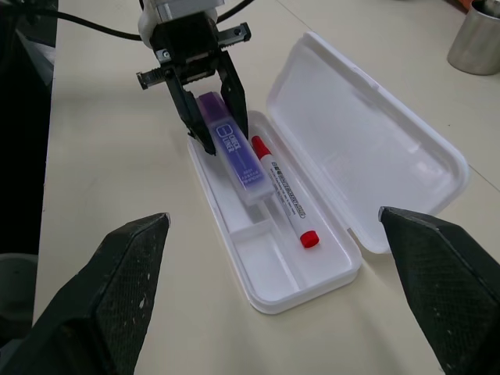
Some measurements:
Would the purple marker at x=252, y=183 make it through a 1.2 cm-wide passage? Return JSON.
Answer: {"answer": false}
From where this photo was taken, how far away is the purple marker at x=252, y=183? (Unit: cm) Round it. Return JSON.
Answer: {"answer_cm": 24}
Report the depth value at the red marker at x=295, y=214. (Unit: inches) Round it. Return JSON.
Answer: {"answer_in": 10}
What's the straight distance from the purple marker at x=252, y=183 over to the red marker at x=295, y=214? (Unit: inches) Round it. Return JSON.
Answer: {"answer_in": 2}
